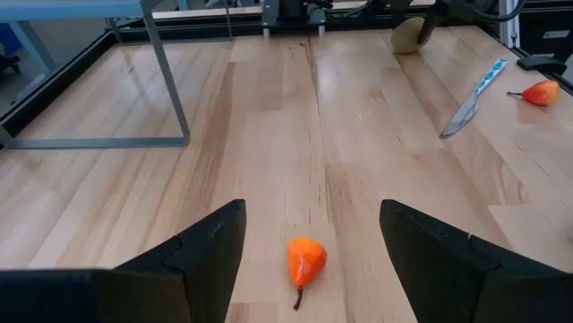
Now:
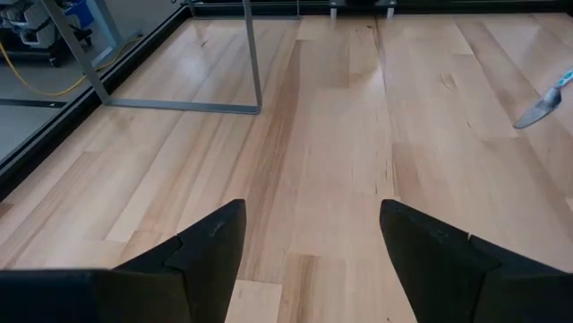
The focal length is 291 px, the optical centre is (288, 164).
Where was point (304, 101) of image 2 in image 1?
[236, 127]
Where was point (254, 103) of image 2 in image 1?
[181, 134]
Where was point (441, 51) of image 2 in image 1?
[371, 66]
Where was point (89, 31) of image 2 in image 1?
[17, 58]
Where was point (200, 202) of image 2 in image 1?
[118, 254]
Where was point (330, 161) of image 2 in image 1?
[262, 190]
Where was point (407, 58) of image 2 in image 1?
[339, 75]
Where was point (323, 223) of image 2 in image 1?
[254, 263]
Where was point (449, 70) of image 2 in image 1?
[379, 84]
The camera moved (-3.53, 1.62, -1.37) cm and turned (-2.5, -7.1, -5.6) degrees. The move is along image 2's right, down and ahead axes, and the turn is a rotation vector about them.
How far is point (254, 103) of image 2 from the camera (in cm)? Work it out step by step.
Same point in image 1: (181, 134)
Lens distortion: small
With the camera's turn undone = (181, 134) rotated by (2.5, 7.1, 5.6) degrees = (224, 114)
Disparity in x = 224 - 254 = -30 px
Pixels from centre = 224 - 288 = -64 px
Depth = (focal length * move right - pixels from centre * move ahead) / disparity = (291 * (-3.53) - (-64) * (-1.37)) / (-30) = (-1027.23 - 87.68) / (-30) = -1114.91 / (-30) = 37.2 cm
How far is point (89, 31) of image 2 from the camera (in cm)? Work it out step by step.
Same point in image 1: (17, 58)
Lens distortion: small
With the camera's turn undone = (17, 58) rotated by (2.5, 7.1, 5.6) degrees = (84, 32)
Disparity in x = 84 - 89 = -5 px, too small to triangulate
Estimated depth: about 264.4 cm
